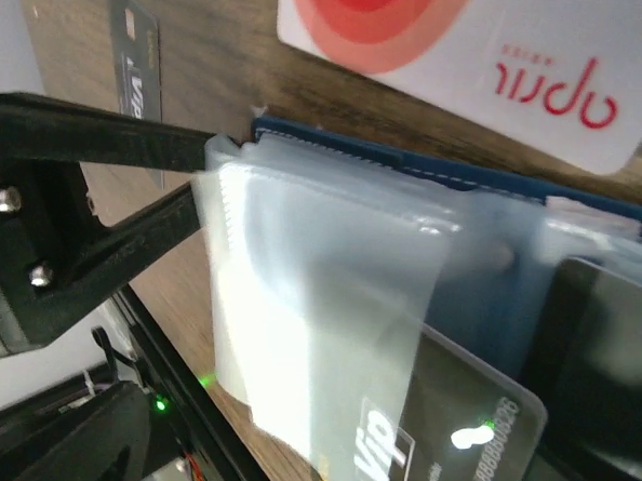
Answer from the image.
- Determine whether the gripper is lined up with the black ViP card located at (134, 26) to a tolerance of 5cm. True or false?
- false
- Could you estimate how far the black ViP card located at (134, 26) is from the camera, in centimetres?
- Maybe 18.2cm.
